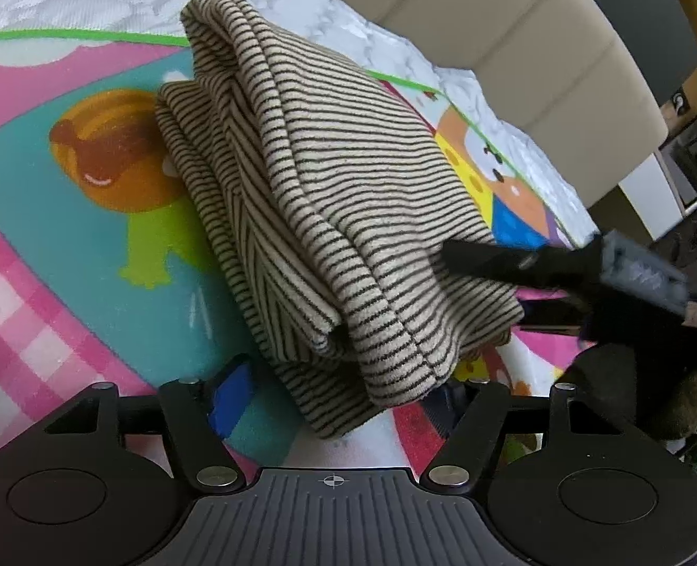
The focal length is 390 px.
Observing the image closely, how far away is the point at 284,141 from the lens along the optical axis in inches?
4.57

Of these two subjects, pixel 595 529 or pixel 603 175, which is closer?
pixel 595 529

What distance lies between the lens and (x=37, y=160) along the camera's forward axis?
0.120 m

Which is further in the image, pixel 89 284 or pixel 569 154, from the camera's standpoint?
pixel 569 154

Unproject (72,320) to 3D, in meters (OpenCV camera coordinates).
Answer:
(-0.094, 0.014, 0.109)

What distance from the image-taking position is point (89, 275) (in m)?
0.122

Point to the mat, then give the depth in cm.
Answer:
(15,246), 10.3 cm

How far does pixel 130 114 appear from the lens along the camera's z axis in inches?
6.40

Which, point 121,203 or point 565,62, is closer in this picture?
point 121,203

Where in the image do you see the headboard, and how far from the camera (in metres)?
(514, 34), 0.524 metres

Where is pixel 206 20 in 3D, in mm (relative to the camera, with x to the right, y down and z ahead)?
(-53, -99, 117)

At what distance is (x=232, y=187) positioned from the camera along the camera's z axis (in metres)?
0.137

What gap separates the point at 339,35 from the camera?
39.8cm

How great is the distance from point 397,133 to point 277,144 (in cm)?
7.4

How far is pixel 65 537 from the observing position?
0.039m

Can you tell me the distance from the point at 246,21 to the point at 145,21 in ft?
0.578

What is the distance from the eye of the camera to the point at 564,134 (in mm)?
680

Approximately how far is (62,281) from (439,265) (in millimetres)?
145

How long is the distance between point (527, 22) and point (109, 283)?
0.695 metres
